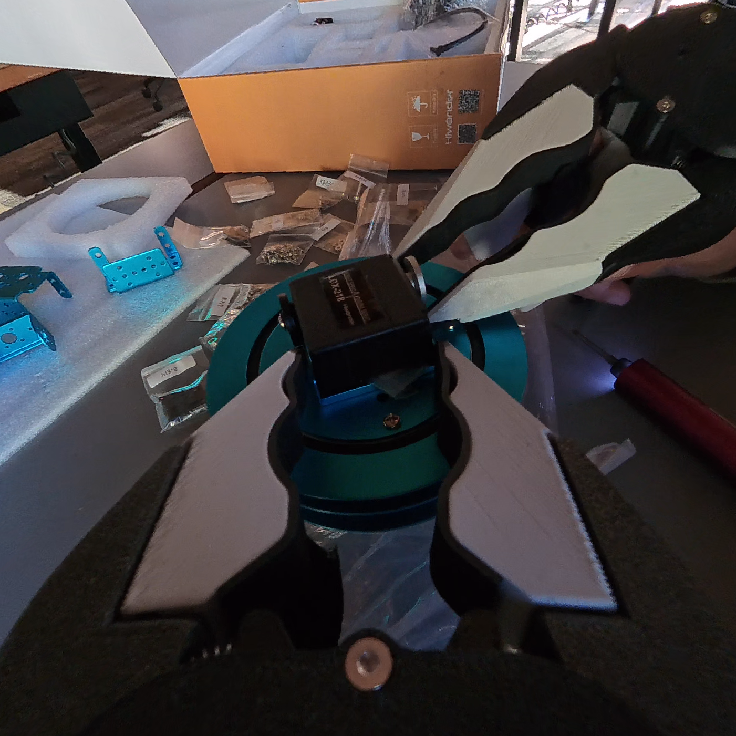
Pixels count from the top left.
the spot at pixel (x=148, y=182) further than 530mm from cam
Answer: No.
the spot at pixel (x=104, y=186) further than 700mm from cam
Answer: No.
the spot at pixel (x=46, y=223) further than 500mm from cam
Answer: No.
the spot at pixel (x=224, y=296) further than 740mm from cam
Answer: No.
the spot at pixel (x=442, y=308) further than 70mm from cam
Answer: Yes.
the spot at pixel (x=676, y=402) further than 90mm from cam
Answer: Yes.
